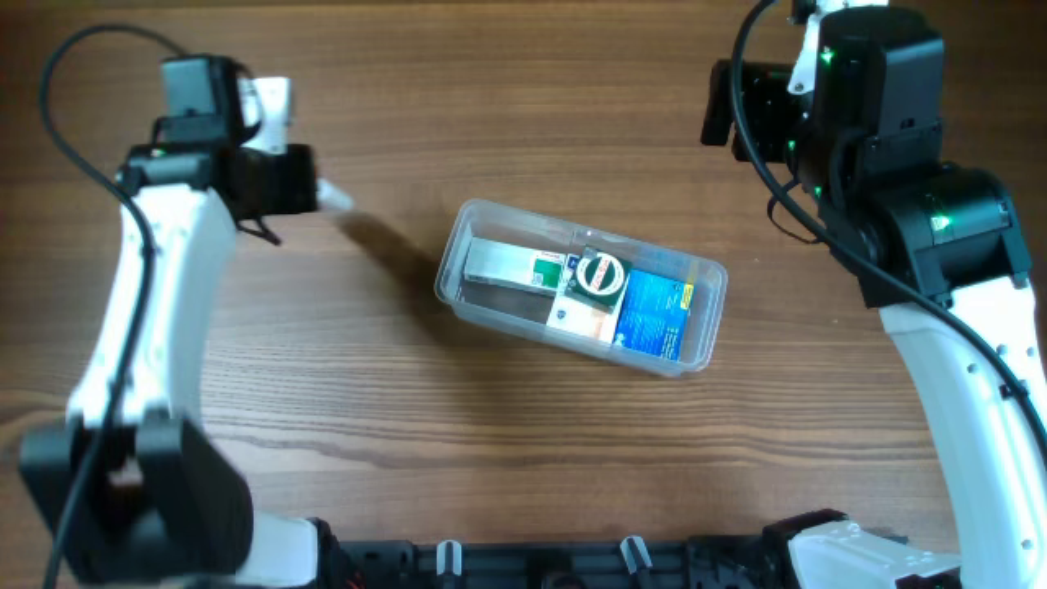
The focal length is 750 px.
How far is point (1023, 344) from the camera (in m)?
0.391
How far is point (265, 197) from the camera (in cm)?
67.0
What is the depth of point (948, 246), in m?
0.392
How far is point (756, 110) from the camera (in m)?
0.540
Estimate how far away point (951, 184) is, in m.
0.406
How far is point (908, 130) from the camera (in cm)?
41.9
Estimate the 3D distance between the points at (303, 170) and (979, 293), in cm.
56.4
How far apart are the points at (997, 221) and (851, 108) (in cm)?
9.9
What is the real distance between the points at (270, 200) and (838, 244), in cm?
49.0
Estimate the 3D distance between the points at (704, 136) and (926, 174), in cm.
17.9
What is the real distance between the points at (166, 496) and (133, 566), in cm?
6.2
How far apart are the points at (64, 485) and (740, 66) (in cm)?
50.8
